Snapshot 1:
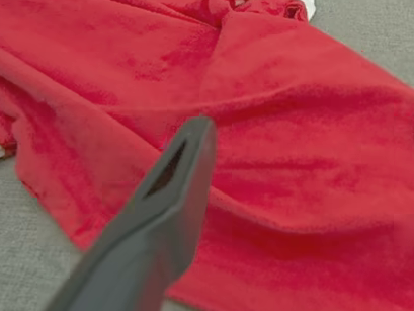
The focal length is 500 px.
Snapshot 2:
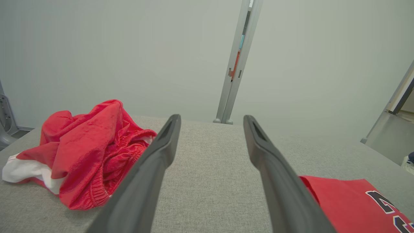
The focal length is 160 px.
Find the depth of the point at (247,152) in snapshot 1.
22.2 centimeters
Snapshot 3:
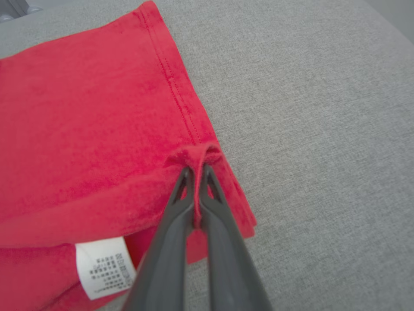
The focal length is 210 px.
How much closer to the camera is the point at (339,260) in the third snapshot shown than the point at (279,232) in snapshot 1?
6.6 centimeters
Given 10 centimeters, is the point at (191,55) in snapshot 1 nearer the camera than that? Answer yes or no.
No
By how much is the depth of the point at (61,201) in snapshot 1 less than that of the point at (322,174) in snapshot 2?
11.7 centimeters
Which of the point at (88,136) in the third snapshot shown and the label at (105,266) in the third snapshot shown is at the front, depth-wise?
The label at (105,266) in the third snapshot shown
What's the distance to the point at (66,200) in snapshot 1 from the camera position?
23.2 centimeters
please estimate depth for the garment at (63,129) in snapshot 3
15.2 centimeters
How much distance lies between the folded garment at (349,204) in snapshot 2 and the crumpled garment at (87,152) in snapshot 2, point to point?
40.1 centimeters
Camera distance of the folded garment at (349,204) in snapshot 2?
25.0 centimeters
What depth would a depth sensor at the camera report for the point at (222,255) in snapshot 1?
20.6 centimeters
